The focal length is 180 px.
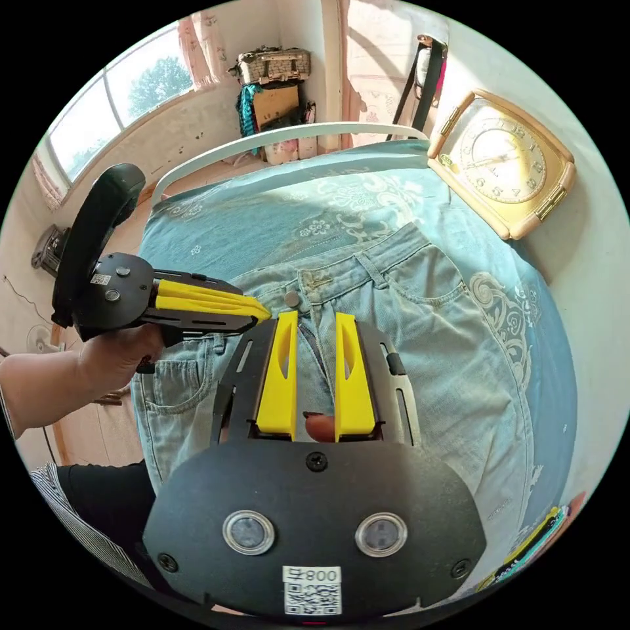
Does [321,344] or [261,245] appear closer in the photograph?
[321,344]

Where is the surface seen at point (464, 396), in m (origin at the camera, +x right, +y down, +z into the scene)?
(0.260, 0.133, 0.242)

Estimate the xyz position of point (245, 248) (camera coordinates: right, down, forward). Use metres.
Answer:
(-0.144, -0.149, 0.354)

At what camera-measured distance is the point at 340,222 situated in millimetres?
372

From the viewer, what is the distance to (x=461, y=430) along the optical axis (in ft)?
0.731

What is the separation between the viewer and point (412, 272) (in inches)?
12.19

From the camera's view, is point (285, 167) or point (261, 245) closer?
point (261, 245)

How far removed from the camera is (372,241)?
1.138 ft

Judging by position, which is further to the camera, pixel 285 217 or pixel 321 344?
pixel 285 217

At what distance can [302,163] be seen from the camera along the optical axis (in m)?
0.480

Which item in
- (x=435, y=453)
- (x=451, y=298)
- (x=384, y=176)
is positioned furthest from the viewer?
(x=384, y=176)

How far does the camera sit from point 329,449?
4.9cm

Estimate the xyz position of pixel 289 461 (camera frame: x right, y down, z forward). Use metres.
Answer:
(-0.007, 0.042, 0.046)

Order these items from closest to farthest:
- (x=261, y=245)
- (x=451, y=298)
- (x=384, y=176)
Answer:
1. (x=451, y=298)
2. (x=261, y=245)
3. (x=384, y=176)

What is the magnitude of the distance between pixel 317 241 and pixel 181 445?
446 millimetres

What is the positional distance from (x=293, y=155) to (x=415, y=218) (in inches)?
82.30

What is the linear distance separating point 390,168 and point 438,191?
0.176 m

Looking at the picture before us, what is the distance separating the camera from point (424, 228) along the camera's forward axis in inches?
14.28

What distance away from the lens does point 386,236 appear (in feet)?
1.141

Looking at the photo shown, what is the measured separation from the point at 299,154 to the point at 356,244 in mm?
2153

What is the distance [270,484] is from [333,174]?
62.8 centimetres

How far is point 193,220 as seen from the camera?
40.1cm

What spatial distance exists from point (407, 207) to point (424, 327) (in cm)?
32.6
